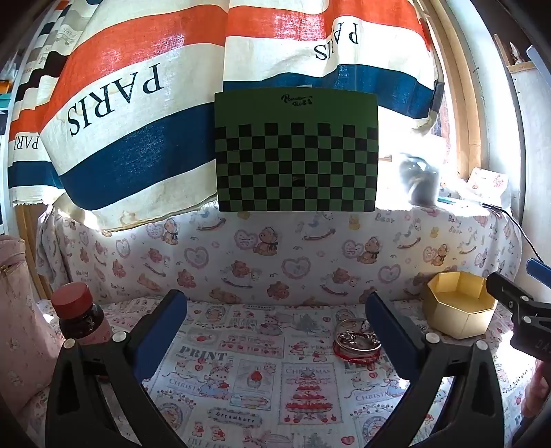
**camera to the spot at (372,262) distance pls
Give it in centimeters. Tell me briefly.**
The distance between the lens and the spot at (372,262) is 25.3 centimeters.

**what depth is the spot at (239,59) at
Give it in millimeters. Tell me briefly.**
In camera coordinates, the spot at (239,59) has a depth of 228 millimeters.

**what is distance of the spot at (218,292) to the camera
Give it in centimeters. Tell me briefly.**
From the lens, the spot at (218,292) is about 27.9 centimeters away.

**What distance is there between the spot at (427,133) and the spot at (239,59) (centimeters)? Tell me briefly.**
The spot at (427,133) and the spot at (239,59) are 27.9 centimeters apart.

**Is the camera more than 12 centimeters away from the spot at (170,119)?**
Yes

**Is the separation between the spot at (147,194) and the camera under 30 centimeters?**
Yes

